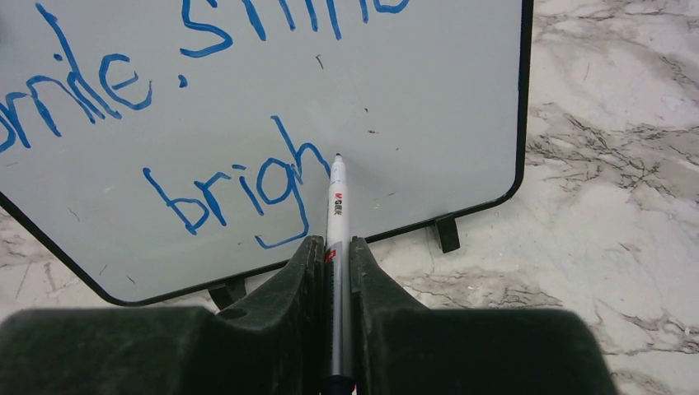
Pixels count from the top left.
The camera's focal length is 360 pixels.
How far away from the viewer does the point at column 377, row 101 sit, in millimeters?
191 mm
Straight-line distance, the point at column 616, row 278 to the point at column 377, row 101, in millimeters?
213 mm
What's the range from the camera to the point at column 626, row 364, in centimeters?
23.2 cm
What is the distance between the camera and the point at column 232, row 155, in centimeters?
19.7 cm
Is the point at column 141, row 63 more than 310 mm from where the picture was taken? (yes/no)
no
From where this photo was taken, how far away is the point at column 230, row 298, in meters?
0.242 m
